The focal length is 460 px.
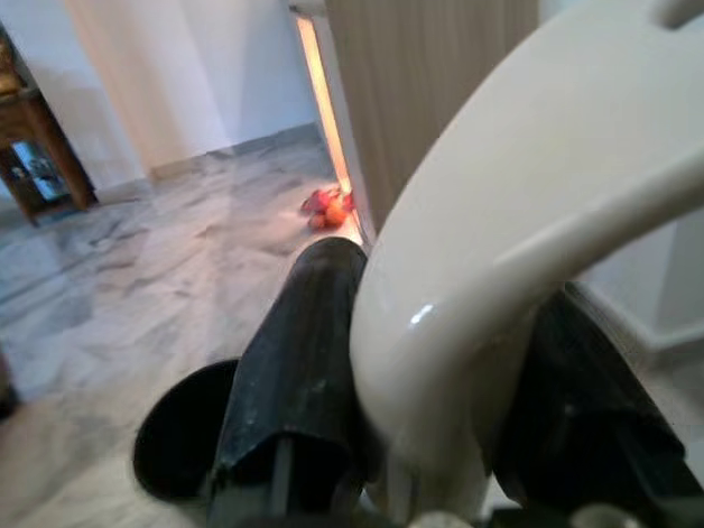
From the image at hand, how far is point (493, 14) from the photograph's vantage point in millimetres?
952

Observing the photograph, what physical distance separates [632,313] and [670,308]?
91 millimetres

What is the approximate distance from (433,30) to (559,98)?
1.020m

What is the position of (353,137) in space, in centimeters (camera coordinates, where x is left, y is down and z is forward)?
(-0.4, -29.9, 106.2)

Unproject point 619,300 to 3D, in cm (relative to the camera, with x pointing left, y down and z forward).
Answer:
(-59.4, 8.2, 100.7)

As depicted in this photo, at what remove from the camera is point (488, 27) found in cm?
96.6

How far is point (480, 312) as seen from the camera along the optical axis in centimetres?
6.5

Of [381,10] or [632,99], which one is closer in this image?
[632,99]

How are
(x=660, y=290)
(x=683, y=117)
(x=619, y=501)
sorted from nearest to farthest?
(x=683, y=117), (x=619, y=501), (x=660, y=290)

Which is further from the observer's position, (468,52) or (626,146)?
(468,52)

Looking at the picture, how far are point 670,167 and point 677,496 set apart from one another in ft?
0.169

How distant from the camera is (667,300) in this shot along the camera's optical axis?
0.881 m

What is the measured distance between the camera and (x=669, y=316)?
902mm

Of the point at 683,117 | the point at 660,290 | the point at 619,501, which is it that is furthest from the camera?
the point at 660,290

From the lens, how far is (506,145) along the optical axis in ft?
0.222

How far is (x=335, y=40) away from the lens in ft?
3.113

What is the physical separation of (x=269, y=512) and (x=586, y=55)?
8.2cm

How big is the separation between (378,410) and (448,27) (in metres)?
1.053

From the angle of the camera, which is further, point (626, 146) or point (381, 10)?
point (381, 10)

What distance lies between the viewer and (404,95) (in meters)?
1.021

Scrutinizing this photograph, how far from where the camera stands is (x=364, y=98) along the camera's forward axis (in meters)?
1.012

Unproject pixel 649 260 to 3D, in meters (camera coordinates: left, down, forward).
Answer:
(-0.583, -0.007, 0.886)
